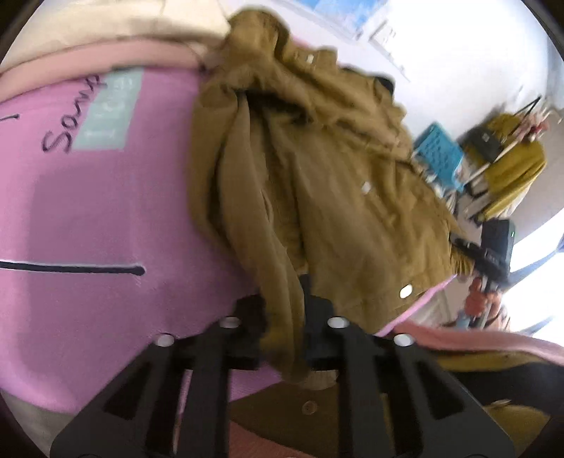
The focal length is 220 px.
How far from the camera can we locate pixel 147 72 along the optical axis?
0.162 metres

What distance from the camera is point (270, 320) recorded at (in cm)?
8.4

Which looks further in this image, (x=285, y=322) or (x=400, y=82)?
(x=400, y=82)

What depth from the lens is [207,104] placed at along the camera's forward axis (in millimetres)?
148

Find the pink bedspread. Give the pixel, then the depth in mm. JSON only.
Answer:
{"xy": [106, 211], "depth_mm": 108}

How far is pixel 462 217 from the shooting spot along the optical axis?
3.119 feet

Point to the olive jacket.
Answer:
(345, 211)

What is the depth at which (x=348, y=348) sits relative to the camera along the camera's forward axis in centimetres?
6.4

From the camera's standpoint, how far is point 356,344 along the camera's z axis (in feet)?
0.215

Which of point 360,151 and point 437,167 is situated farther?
point 437,167

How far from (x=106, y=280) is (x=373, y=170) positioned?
1.048ft

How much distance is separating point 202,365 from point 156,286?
0.081m

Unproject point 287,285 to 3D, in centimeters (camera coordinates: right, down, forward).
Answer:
(0.2, 2.4, 9.4)

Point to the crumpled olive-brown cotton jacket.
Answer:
(335,197)

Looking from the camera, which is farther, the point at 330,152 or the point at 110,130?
the point at 330,152

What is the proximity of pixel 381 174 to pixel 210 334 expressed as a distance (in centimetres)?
29.1

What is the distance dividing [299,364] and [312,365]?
0.056 ft

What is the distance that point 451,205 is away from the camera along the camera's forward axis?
0.881 metres

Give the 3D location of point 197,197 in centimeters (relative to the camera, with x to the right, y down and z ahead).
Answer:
(-5.7, -2.2, 13.6)

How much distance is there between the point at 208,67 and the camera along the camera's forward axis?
21.3 cm
